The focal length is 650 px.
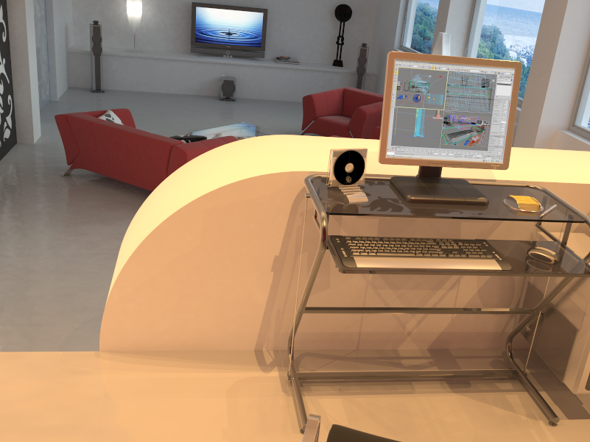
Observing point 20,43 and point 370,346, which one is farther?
point 20,43

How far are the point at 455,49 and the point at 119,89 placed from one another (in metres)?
6.13

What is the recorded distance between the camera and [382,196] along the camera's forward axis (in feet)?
7.00

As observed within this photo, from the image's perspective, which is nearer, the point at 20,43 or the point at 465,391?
the point at 465,391

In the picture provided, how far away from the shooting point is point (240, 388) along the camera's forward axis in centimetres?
231

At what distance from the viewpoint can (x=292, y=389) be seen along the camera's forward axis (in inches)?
91.7

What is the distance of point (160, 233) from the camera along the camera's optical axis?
231 centimetres

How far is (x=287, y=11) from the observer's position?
1220cm

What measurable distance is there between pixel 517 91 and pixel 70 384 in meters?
1.81

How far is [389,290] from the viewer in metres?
2.53

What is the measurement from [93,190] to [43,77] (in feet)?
13.1

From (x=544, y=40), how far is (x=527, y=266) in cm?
469

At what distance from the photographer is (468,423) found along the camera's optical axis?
223cm

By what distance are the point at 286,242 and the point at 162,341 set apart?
0.61 meters

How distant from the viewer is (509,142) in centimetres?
218

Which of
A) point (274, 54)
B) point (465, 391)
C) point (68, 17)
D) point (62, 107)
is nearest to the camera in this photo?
point (465, 391)

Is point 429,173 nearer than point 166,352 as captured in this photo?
Yes

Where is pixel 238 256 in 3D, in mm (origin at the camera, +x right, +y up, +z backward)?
(-206, -129, -2383)

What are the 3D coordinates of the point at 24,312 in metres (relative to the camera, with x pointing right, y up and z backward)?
(-1.86, -0.63, -4.55)

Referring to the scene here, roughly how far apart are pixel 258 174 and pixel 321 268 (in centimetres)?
44

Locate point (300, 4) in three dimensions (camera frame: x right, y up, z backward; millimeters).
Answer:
(98, 4019, -12182)

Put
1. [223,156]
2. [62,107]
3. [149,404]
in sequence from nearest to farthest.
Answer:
1. [149,404]
2. [223,156]
3. [62,107]

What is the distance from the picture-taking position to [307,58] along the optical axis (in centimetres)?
1258
